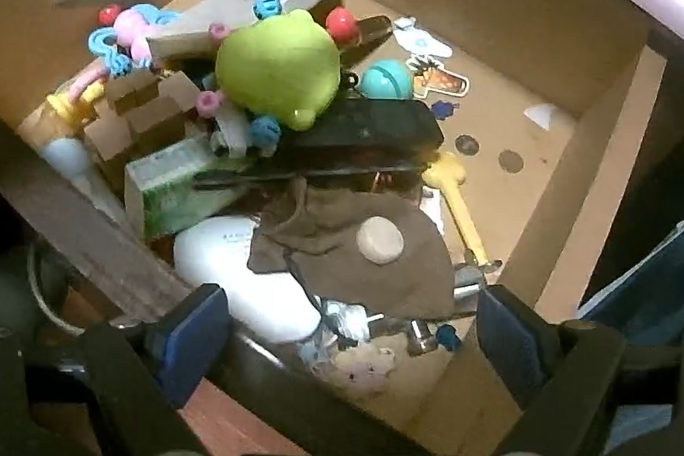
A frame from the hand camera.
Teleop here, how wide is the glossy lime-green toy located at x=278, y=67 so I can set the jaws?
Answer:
My estimate is 6.7 cm.
